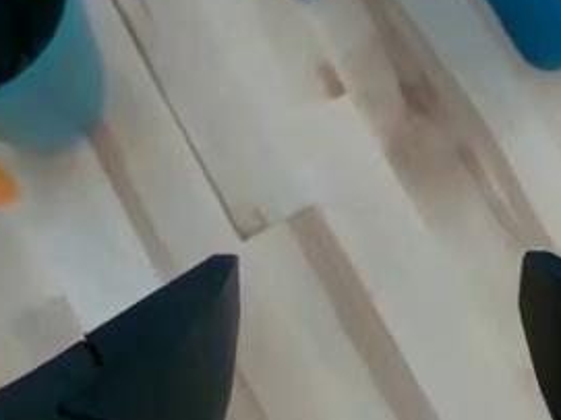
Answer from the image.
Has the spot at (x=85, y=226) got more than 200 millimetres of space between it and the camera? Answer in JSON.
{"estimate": true}
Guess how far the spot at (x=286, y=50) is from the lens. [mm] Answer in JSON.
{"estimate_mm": 361}
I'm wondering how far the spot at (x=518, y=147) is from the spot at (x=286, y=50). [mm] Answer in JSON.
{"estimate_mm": 137}
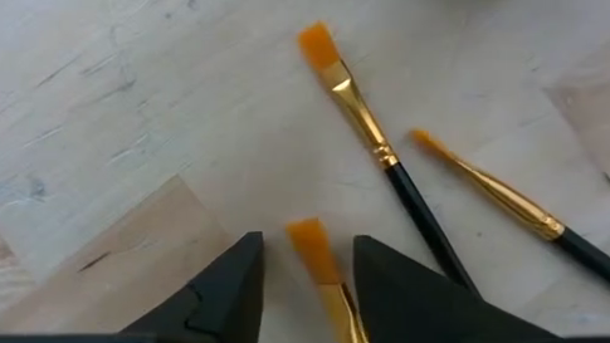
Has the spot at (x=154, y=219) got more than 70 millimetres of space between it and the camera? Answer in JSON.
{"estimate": true}
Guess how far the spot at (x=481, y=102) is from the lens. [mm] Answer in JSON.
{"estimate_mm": 114}
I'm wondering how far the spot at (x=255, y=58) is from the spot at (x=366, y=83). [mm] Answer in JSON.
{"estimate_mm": 30}
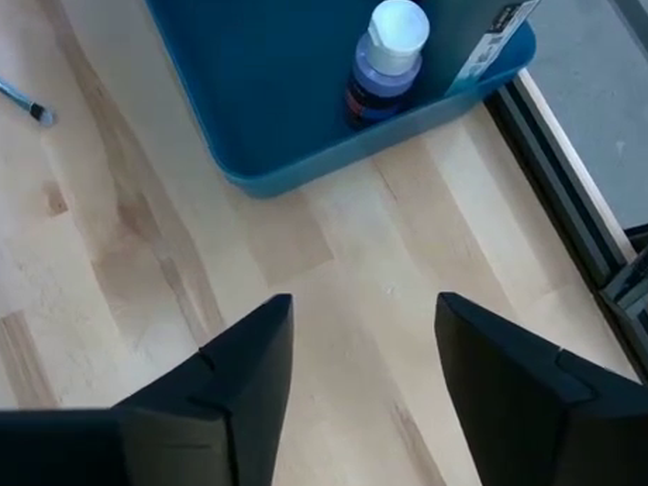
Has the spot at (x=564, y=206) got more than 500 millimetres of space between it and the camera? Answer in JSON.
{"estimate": false}
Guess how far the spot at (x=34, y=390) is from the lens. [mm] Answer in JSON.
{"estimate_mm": 256}
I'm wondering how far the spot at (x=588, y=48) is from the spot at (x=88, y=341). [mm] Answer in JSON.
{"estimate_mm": 1499}
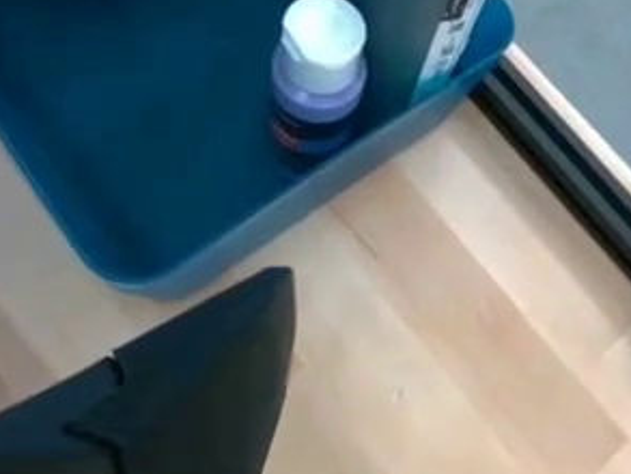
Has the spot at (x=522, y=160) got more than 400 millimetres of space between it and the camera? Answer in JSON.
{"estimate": false}
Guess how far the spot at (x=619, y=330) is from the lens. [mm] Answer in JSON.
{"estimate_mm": 303}
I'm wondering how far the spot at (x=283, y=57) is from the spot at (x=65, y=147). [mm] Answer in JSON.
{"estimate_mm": 124}
